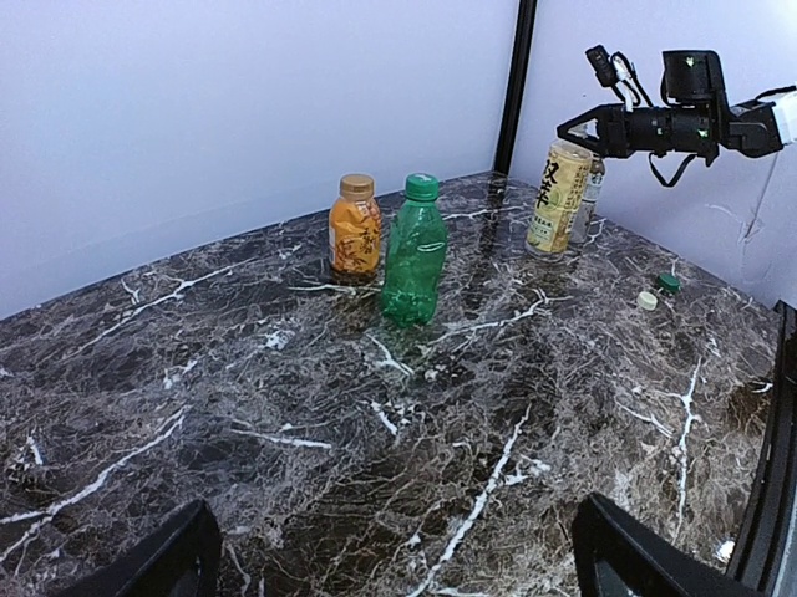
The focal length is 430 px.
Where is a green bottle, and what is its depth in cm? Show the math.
Pixel: (419, 235)
Edges: (389, 246), (444, 254)
Apparent size = sqrt((444 - 389)^2 + (254 - 246)^2) = 56 px
True size: about 5.5 cm
Depth = focal length * true size / apparent size = 430 * 5.5 / 56 = 42.2 cm
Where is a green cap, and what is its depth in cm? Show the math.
Pixel: (421, 187)
Edges: (405, 187), (437, 187)
Apparent size = 437 - 405 = 32 px
True size: about 3.0 cm
Depth = focal length * true size / apparent size = 430 * 3.0 / 32 = 40.3 cm
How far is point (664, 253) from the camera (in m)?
0.694
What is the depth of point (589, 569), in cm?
8.0
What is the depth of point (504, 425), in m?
0.353
